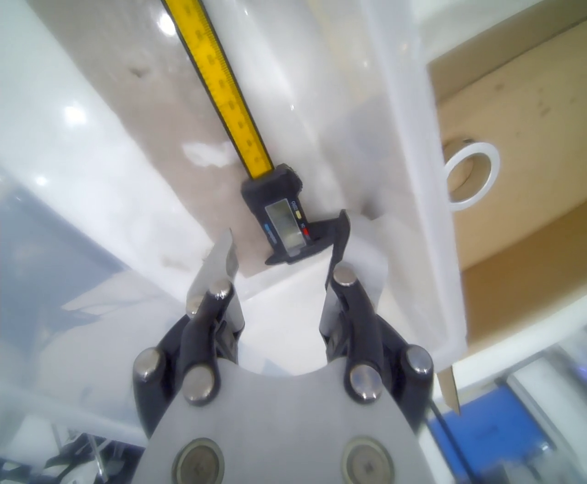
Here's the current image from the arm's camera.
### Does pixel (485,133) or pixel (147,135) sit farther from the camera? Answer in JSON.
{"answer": "pixel (485,133)"}

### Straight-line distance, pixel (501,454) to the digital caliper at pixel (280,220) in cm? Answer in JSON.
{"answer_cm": 347.0}

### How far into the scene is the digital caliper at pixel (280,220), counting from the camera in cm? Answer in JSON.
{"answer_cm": 14.2}

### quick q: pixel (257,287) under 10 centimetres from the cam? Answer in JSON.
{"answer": false}

